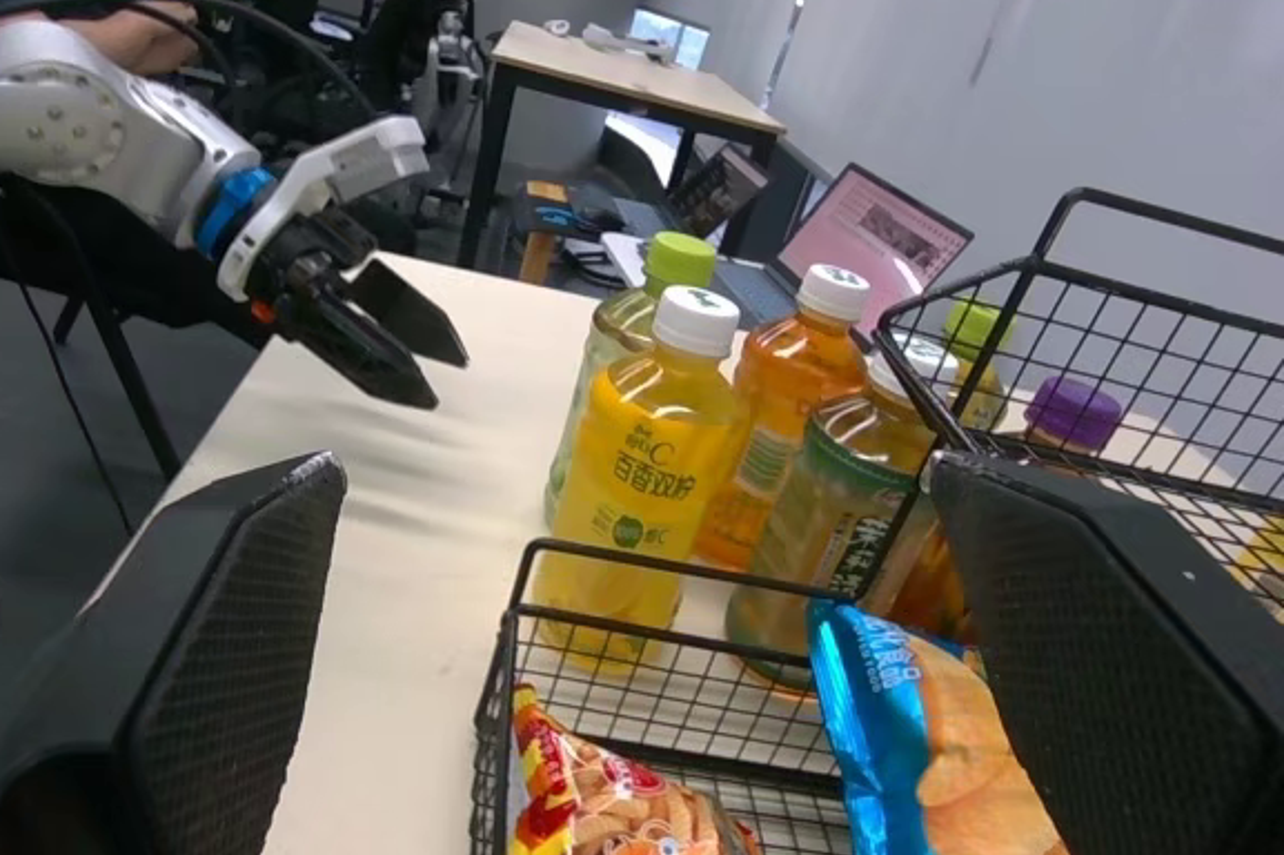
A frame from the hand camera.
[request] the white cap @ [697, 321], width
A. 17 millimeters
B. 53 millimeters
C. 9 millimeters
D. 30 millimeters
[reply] D.
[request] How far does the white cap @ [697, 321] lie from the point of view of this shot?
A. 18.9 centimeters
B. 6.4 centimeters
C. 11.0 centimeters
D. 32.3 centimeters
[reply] D.
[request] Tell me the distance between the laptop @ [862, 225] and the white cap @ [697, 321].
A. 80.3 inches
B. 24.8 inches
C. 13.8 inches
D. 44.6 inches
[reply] D.
